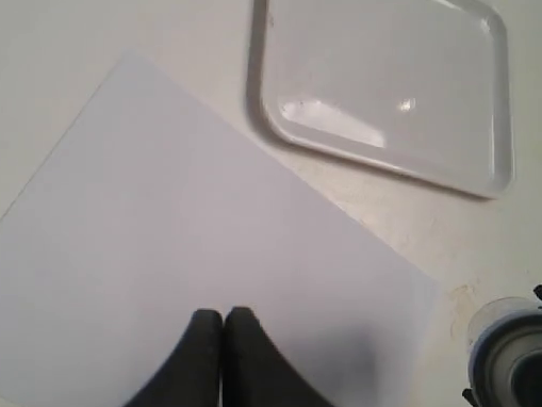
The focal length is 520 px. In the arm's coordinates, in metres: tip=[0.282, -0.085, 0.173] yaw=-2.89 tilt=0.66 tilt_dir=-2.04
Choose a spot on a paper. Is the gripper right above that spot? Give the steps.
Paper: at (154, 218)
Where the gripper would land: (64, 321)
Offset right in the picture ≈ 0.052 m
Offset up in the picture ≈ 0.060 m
Picture right, in the arm's axes = (cos(yaw), sin(yaw)) = (cos(-2.89), sin(-2.89)) = (-0.969, -0.249)
Picture up, in the arm's axes = (-sin(yaw), cos(yaw)) = (0.249, -0.969)
Move = offset right × picture right + offset up × picture up = 0.052 × (-0.969, -0.249) + 0.060 × (0.249, -0.969) = (-0.035, -0.071) m
Goal = tip + move = (0.282, -0.085) + (-0.035, -0.071) = (0.247, -0.156) m
Length of the move = √((-0.035)² + (-0.071)²) = 0.079 m
Lined up (within 0.02 m)? 0.079 ≥ 0.02, so no
